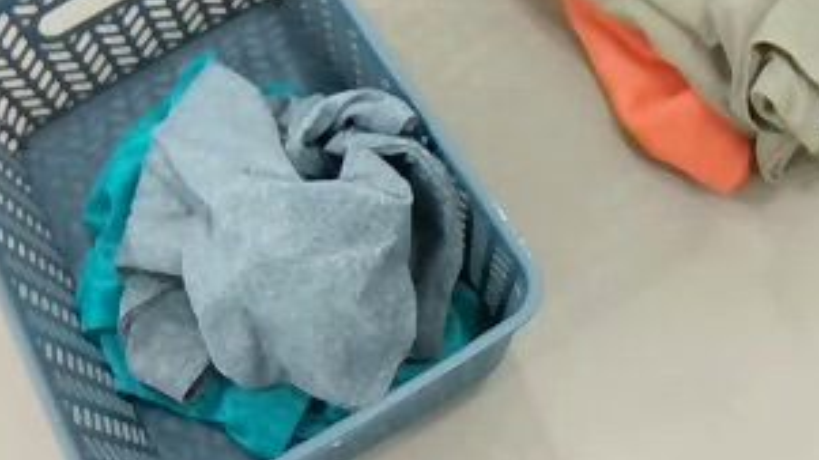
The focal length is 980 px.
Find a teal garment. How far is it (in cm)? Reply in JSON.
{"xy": [268, 420], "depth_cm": 50.8}
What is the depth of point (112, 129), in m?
0.61
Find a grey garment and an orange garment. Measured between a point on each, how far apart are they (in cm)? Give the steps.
Grey garment: pixel (268, 270), depth ≈ 43.3 cm
Orange garment: pixel (662, 112), depth ≈ 55.0 cm
Difference in the image plane ≈ 23.0 cm
Depth difference = 55.0 - 43.3 = 11.7 cm
Total distance = √(difference in the image plane² + depth difference²) = √(23.0² + 11.7²) = 25.8 cm
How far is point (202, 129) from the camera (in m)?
0.49
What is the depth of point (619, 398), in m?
0.53
